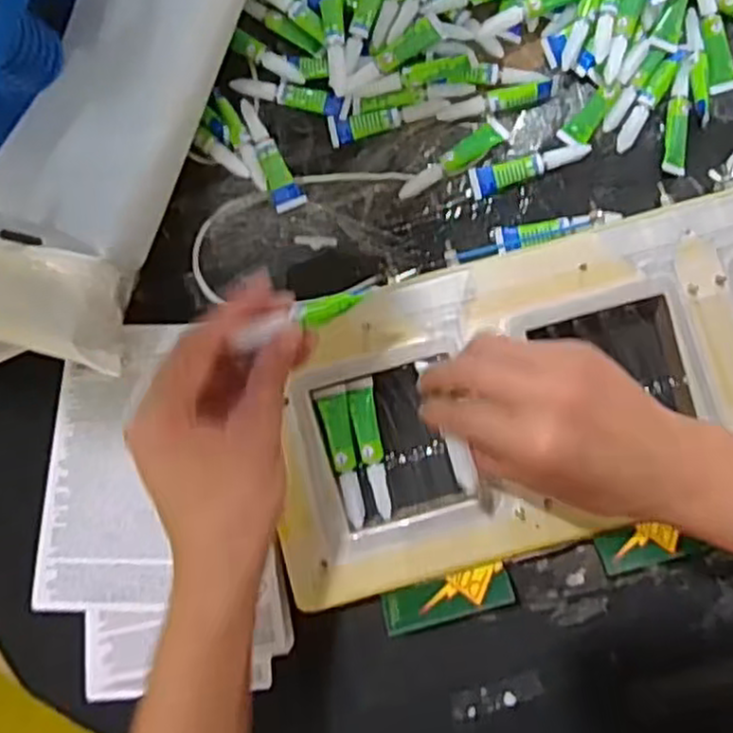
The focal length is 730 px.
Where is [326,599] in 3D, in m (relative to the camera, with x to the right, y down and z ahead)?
(-0.021, 0.129, 0.450)

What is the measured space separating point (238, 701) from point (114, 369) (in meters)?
0.20

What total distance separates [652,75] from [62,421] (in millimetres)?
443

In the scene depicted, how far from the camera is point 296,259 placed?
48.9 cm

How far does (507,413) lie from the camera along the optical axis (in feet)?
1.11

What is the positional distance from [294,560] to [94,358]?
164mm

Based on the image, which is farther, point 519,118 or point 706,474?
point 519,118

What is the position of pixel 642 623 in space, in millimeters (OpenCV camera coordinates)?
(171, 153, 470)

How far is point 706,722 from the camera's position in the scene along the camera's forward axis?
46.4cm

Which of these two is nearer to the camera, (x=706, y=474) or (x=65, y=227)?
(x=706, y=474)

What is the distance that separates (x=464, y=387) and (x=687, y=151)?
0.24 metres

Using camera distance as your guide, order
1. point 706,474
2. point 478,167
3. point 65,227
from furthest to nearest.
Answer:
point 478,167 → point 65,227 → point 706,474

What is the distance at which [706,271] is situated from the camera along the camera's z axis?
42.2cm

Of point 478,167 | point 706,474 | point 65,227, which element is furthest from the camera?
point 478,167

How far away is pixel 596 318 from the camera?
44.0 cm

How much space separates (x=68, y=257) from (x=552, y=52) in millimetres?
324

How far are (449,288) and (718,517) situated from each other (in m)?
0.19

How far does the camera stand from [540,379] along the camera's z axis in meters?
0.33

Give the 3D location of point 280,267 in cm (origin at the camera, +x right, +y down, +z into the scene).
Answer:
(-5.7, -7.0, 49.2)

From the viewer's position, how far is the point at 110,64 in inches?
16.25

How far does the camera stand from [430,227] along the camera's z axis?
47.7 centimetres

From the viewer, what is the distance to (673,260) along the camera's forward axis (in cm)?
42.4
